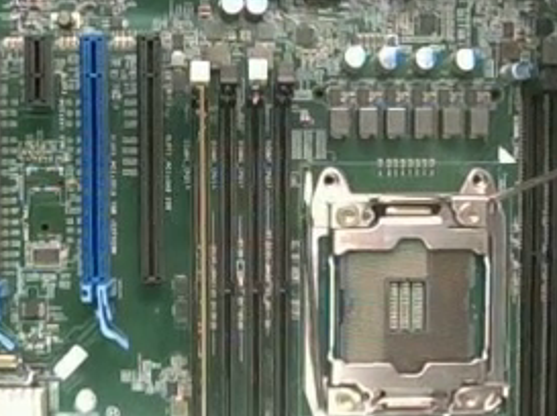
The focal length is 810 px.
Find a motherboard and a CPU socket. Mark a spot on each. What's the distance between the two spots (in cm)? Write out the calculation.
Motherboard: pixel (247, 200), depth ≈ 30.1 cm
CPU socket: pixel (402, 298), depth ≈ 30.3 cm
Offset in the image plane ≈ 6.9 cm
Depth offset = 30.3 - 30.1 = 0.2 cm
Straight-line distance = sqrt(offset in the image plane^2 + depth offset^2) = sqrt(6.9^2 + 0.2^2) = 6.9 cm
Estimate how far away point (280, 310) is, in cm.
30.3
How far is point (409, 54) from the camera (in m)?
0.30
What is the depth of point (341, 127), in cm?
29.7
